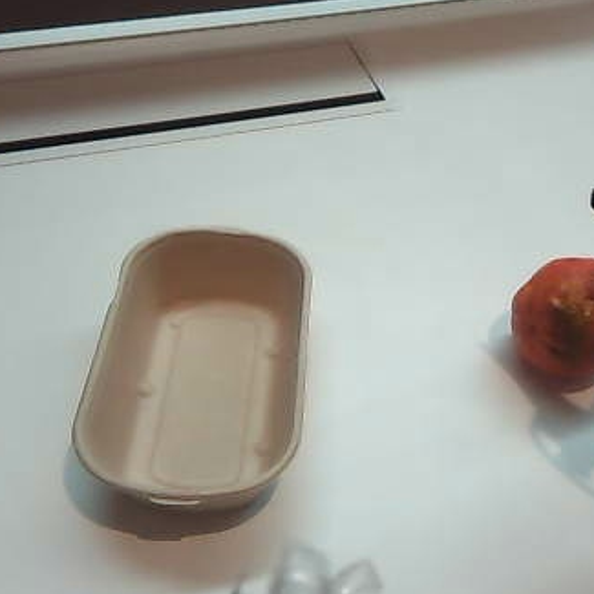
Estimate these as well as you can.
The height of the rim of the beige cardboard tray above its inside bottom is 49mm.
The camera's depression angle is 47°.
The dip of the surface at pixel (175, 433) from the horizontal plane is 1°.
